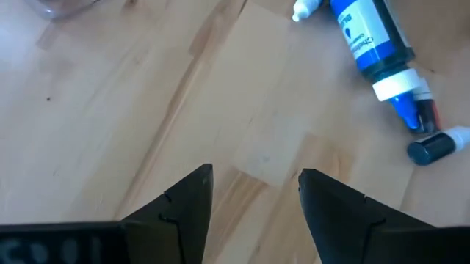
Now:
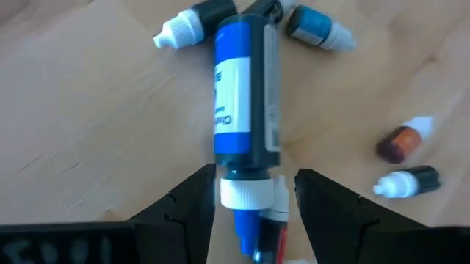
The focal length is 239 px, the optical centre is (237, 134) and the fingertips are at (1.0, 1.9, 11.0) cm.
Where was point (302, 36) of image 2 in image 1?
out of view
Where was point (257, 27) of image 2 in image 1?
out of view
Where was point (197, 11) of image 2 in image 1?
out of view
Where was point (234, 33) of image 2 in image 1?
out of view
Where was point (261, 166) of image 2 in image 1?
[403, 59]
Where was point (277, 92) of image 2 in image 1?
[393, 9]
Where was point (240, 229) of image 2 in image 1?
[402, 112]
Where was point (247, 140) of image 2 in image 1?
[389, 45]
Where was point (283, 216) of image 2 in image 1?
[428, 96]
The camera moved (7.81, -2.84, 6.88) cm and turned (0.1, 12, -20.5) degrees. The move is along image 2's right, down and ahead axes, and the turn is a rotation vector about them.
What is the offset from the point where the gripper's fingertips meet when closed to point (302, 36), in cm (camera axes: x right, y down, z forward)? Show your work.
In image 1: out of view, so can't triangulate
Estimated depth ~ 15.2 cm
Right of the camera = (x - centre x) * depth / focal length = (302 - 237) * 15.2 / 239 = 4.1 cm
Down from the camera = (y - centre y) * depth / focal length = (36 - 134) * 15.2 / 239 = -6.2 cm
From the fingertips = (right, down, depth) - fingertips = (4.1, -6.2, 15.2) - (1.0, 1.9, 11.0) = (3.1, -8.1, 4.2) cm
Would the fingertips close on that exact spot? no
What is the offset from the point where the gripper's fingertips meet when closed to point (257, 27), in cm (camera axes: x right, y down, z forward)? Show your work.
In image 1: out of view, so can't triangulate
Estimated depth ~ 11.7 cm
Right of the camera = (x - centre x) * depth / focal length = (257 - 237) * 11.7 / 239 = 1.0 cm
Down from the camera = (y - centre y) * depth / focal length = (27 - 134) * 11.7 / 239 = -5.2 cm
From the fingertips = (right, down, depth) - fingertips = (1.0, -5.2, 11.7) - (1.0, 1.9, 11.0) = (0.0, -7.1, 0.7) cm
Would the fingertips close on that exact spot? no
